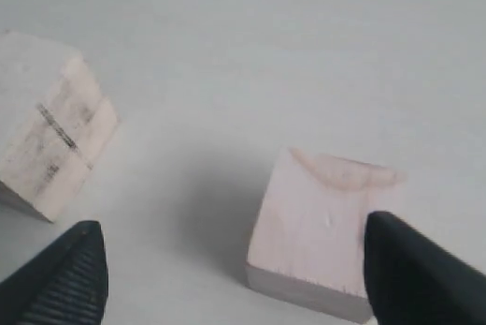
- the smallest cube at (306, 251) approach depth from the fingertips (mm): 66
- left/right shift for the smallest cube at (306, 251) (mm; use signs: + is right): 33
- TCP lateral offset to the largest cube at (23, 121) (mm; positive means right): -102
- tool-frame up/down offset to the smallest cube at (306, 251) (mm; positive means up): -48
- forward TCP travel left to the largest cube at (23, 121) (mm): 118
